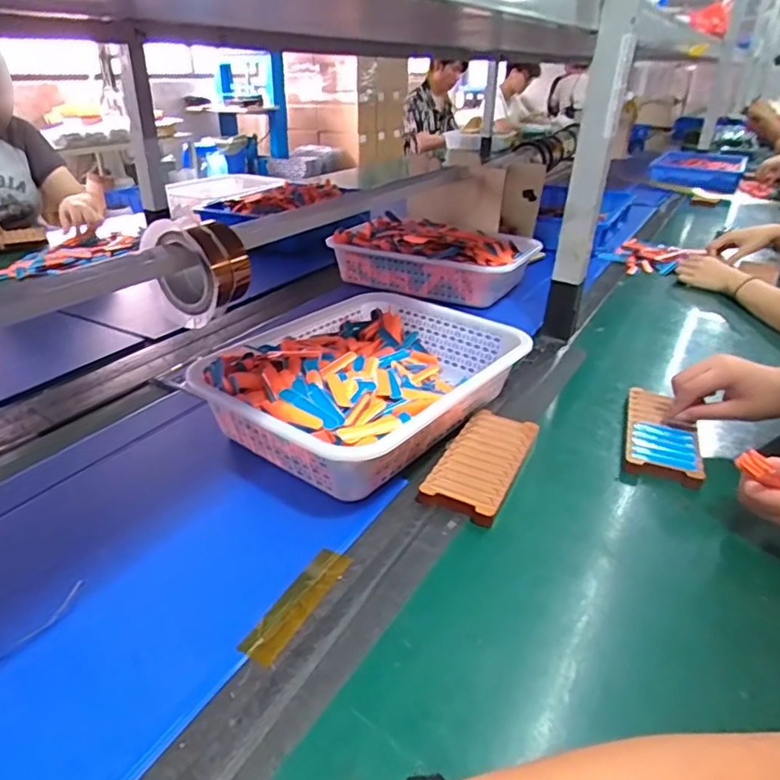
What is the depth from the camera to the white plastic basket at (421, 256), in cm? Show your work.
Edges: (327, 242), (523, 276)
Actual span parallel to the image plane ≈ 37.5 cm
Span in pixels = √((523 - 327)² + (276 - 242)²) = 199 px
Focal length ≈ 580 px
Depth = focal length · actual span / span in pixels = 580 · 37.5 / 199 = 109.3 cm
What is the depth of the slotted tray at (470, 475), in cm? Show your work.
Edges: (533, 422), (479, 525)
Actual span parallel to the image plane ≈ 12.1 cm
Span in pixels = √((533 - 479)² + (525 - 422)²) = 116 px
Depth = focal length · actual span / span in pixels = 580 · 12.1 / 116 = 60.5 cm
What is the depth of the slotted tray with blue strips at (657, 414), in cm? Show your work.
Edges: (631, 387), (697, 488)
Actual span parallel to the image plane ≈ 14.0 cm
Span in pixels = √((697 - 631)² + (488 - 387)²) = 121 px
Depth = focal length · actual span / span in pixels = 580 · 14.0 / 121 = 67.1 cm
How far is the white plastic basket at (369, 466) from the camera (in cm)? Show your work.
Edges: (184, 387), (531, 339)
Actual span parallel to the image plane ≈ 41.5 cm
Span in pixels = √((531 - 184)² + (387 - 339)²) = 350 px
Depth = focal length · actual span / span in pixels = 580 · 41.5 / 350 = 68.8 cm
